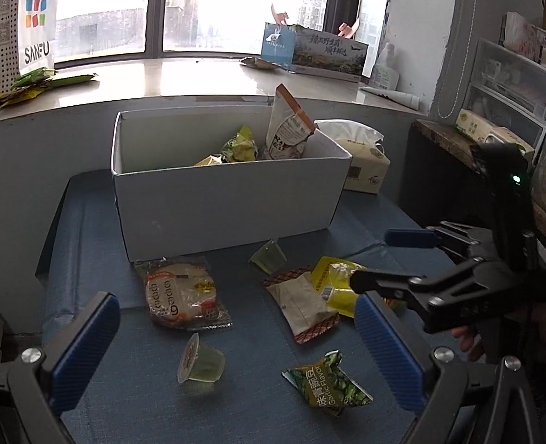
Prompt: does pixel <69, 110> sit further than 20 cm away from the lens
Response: yes

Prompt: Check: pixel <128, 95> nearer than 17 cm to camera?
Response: no

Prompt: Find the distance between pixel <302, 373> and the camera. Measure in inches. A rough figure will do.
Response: 9

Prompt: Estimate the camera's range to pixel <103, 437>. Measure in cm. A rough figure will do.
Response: 15

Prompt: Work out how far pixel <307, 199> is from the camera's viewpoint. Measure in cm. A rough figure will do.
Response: 37

